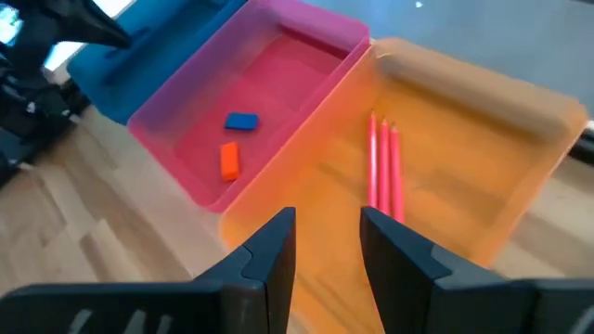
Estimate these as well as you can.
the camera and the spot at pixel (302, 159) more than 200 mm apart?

yes

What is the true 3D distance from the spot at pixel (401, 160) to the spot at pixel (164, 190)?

296 mm

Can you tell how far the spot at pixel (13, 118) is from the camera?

452 mm

